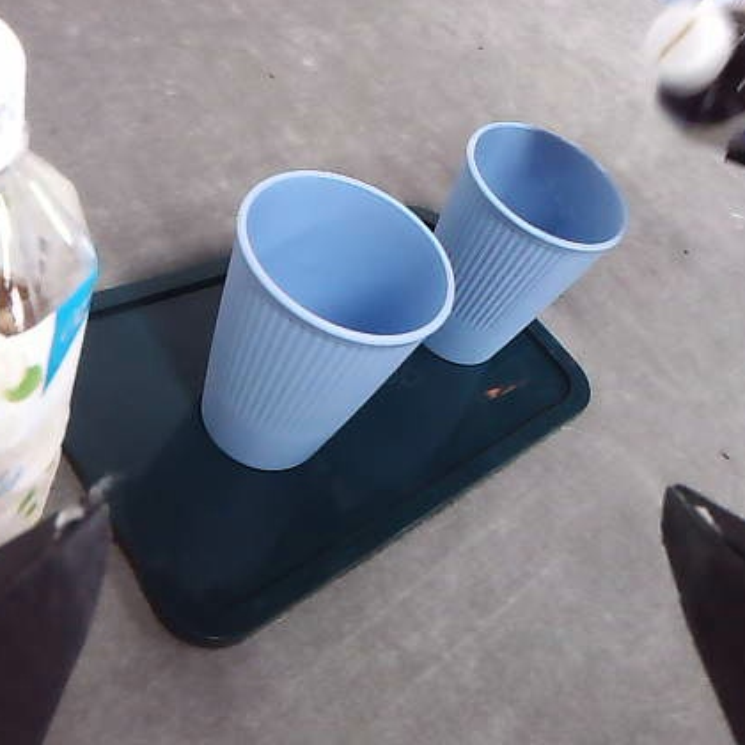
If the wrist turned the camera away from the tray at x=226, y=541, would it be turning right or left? right
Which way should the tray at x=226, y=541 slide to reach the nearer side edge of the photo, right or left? left
